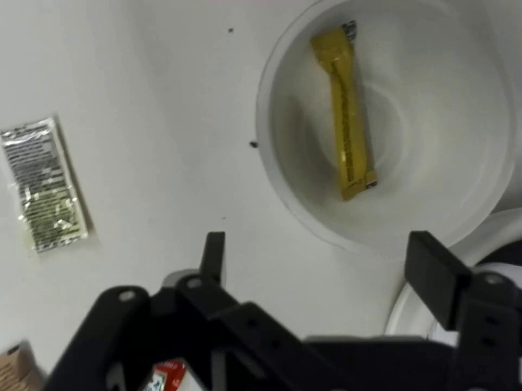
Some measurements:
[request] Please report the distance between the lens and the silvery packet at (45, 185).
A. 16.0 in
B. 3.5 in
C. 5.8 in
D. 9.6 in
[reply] D
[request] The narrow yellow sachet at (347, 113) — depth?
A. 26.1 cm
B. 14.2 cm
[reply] A
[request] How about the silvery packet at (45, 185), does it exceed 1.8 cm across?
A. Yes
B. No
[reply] A
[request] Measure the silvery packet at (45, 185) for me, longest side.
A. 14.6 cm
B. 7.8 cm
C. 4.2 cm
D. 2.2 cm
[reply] B
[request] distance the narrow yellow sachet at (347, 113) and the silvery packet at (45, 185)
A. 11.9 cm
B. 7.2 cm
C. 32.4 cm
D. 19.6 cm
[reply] D
